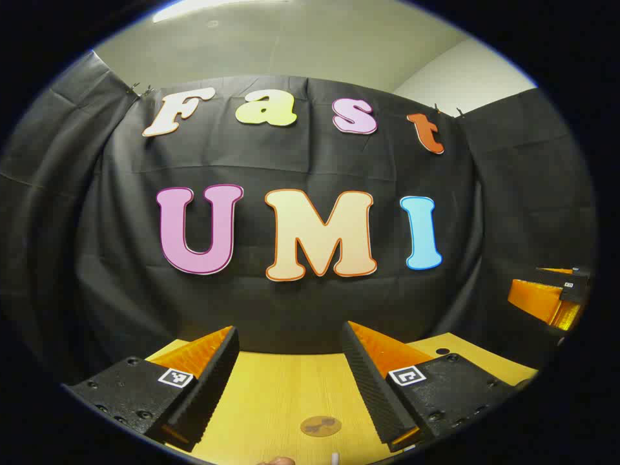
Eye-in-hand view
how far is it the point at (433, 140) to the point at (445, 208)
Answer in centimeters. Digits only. 33.0
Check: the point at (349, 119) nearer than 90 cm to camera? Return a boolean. true
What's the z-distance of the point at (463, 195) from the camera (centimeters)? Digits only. 67.9
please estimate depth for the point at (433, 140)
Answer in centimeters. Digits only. 67.2
